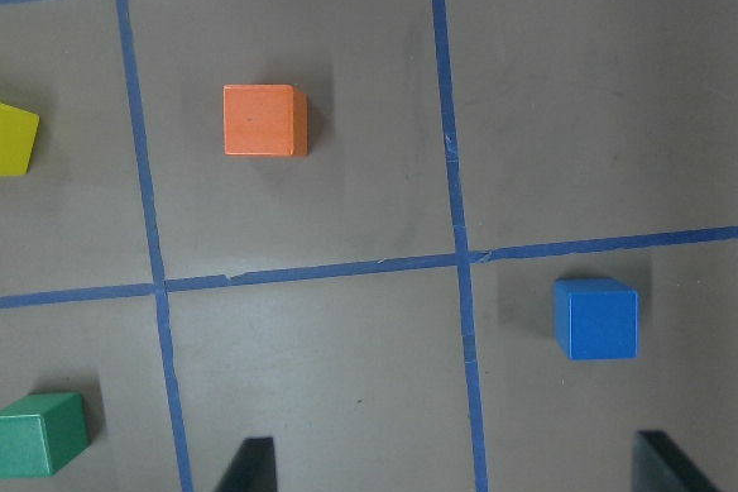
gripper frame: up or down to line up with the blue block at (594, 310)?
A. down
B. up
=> A
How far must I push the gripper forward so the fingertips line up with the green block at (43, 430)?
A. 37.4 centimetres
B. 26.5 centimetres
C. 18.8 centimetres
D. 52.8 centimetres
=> B
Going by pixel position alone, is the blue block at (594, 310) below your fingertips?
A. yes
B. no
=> B
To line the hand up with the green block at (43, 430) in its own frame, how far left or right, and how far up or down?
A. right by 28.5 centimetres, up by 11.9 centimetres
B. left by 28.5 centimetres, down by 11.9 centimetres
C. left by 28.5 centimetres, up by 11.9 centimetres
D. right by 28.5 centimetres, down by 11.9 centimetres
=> B
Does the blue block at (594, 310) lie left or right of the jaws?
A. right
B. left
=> A
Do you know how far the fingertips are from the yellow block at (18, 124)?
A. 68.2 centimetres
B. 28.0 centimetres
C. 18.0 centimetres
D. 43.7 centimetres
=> D
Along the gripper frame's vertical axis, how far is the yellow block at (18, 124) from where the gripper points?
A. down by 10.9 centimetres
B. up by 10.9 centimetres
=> B
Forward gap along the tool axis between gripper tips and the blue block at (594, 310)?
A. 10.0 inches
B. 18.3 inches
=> A
